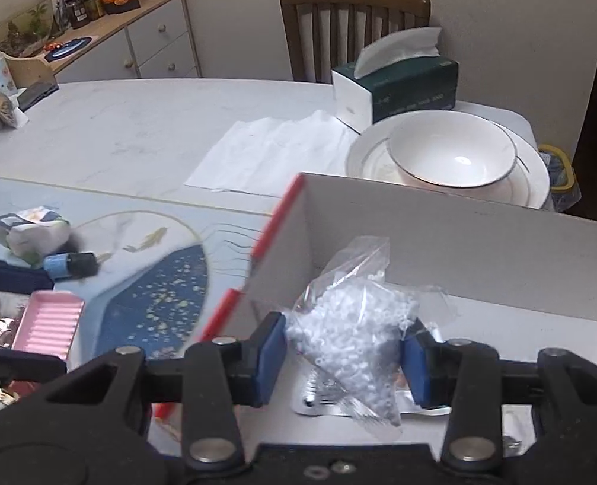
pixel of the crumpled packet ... (x=31, y=232)
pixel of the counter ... (x=117, y=135)
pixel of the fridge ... Not in view.
